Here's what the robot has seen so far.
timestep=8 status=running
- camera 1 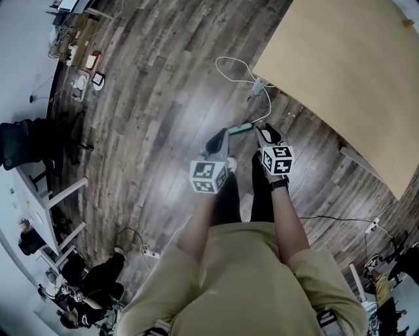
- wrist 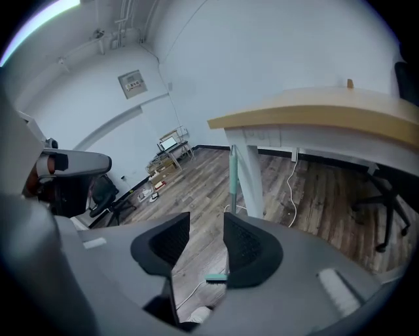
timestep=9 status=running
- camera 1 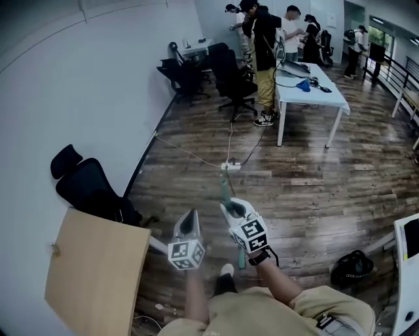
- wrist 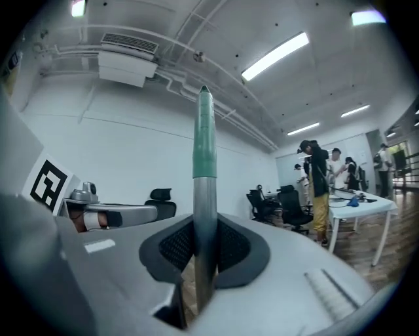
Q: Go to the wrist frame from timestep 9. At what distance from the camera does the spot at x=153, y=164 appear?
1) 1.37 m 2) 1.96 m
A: 1
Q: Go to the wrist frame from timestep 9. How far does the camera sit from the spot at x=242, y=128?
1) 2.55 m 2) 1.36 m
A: 1
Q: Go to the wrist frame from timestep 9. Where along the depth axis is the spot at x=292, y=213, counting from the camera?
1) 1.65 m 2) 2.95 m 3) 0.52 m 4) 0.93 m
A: 1
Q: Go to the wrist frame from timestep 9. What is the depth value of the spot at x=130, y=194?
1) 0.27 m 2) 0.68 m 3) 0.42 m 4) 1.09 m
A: 4
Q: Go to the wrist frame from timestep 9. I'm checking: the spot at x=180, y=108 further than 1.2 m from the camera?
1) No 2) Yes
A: 2
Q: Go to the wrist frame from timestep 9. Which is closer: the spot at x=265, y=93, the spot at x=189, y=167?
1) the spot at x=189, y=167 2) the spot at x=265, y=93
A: 1
